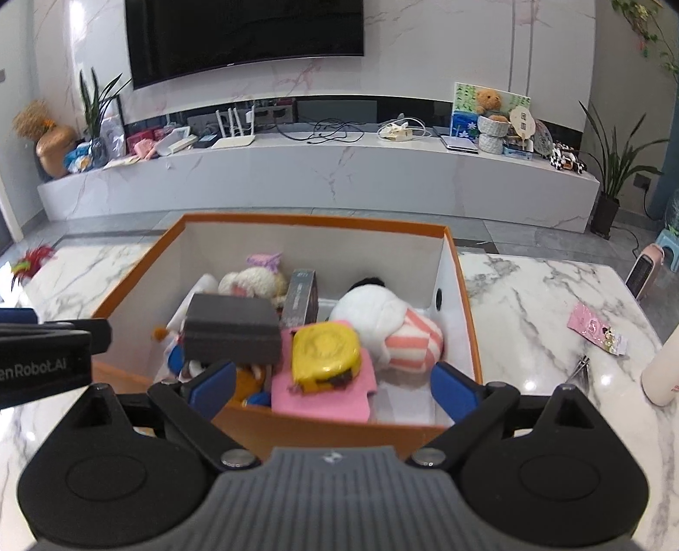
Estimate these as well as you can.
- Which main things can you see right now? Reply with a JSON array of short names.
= ["open box with orange rim", "plush toys", "dark box", "yellow rounded object", "pink flat item", "marble-patterned table", "pink packet", "television", "white router", "potted plants", "vase"]
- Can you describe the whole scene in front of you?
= I'm facing an open box of toys and small items on a marble-patterned table, with my black gripper in the foreground. Behind it is a living room with a wall-mounted screen above a long, pale ledge. The ledge holds assorted household items, and there are plants on both sides of the room.
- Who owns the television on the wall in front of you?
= I can't tell who owns it just from what I see.
- Quick one: depth of the pink card at <598, 335> in cm? Just the number.
= 32.3
